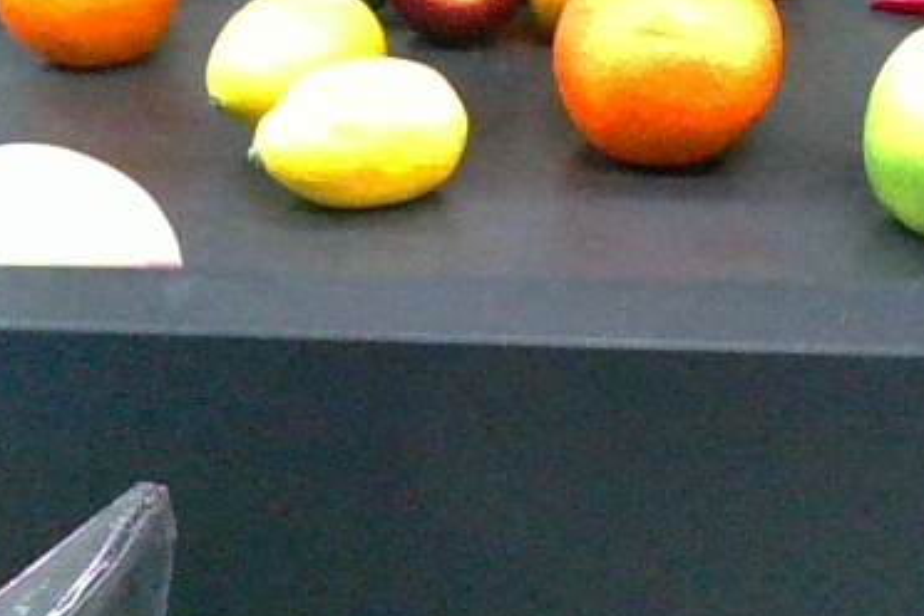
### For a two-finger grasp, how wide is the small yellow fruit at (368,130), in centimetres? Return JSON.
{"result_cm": 5.7}

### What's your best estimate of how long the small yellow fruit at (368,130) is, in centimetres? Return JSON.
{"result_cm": 8.1}

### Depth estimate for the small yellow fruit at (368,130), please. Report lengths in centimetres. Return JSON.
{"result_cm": 36.5}

